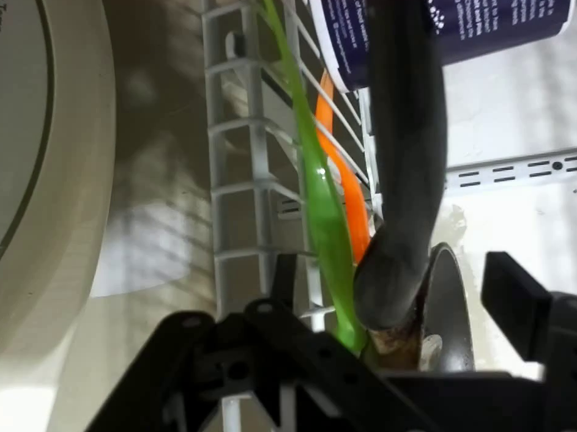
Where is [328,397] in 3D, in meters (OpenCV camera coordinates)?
(0.007, 0.033, 0.081)

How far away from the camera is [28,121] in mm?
283

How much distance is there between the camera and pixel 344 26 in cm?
24.8

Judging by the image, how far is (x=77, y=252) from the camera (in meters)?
0.31

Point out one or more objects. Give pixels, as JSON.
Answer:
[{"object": "wire shelf", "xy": [258, 178]}]

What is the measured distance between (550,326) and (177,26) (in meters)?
0.61

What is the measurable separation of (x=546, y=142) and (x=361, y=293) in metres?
0.36

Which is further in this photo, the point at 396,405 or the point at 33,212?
the point at 33,212

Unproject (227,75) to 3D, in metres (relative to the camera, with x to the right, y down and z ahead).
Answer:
(-0.026, -0.060, 0.194)

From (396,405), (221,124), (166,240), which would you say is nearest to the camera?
(396,405)

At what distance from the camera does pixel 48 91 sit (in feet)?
0.95

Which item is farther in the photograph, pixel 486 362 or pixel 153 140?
pixel 153 140

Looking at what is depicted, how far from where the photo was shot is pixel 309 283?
21.0 centimetres

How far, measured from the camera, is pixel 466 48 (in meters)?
0.26

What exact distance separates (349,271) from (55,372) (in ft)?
0.72

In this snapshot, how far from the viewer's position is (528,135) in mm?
456

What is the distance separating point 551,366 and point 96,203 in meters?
0.30

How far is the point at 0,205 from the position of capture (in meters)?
0.27
